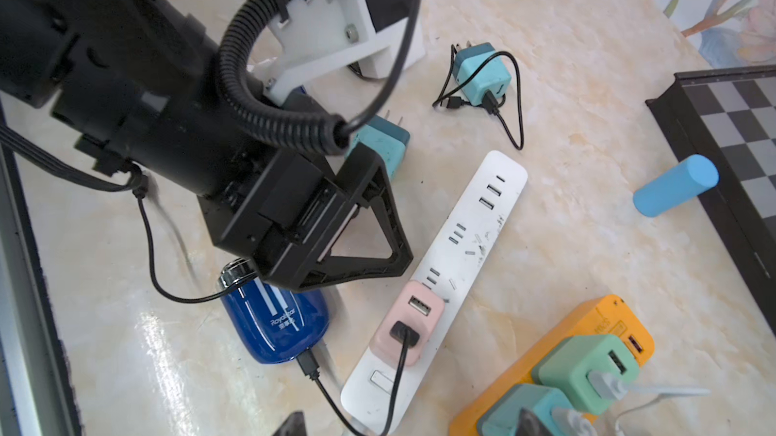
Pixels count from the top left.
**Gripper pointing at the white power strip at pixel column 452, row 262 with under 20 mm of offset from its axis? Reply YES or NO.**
NO.

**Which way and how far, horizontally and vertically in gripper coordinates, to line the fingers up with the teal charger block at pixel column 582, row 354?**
98 mm to the right, then 46 mm down.

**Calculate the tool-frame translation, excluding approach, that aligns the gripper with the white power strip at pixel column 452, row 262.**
29 mm to the right, then 28 mm down.

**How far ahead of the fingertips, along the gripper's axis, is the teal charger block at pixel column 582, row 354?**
81 mm.

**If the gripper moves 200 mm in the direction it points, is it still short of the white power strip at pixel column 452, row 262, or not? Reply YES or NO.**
NO.

